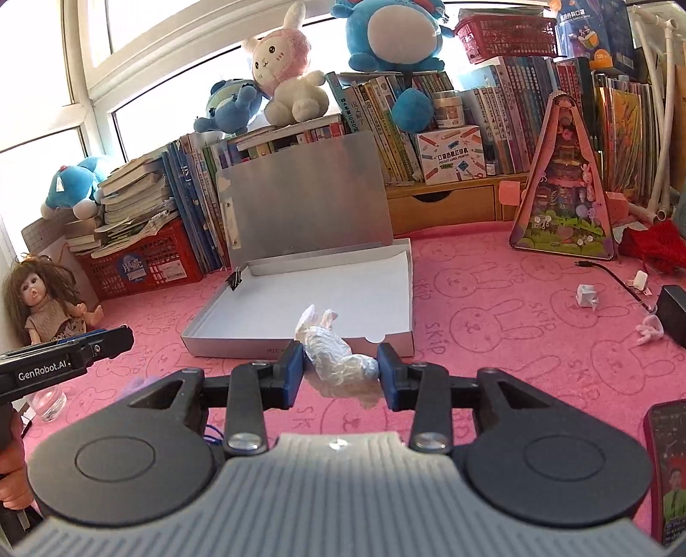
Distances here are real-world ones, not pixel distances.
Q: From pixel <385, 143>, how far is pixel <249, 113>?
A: It's about 27.9 cm.
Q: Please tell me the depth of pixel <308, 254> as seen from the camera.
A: Pixel <308, 254> sits about 52.9 cm away.
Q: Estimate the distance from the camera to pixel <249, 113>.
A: Somewhere near 57.3 cm.
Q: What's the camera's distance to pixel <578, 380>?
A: Maybe 22.1 cm.
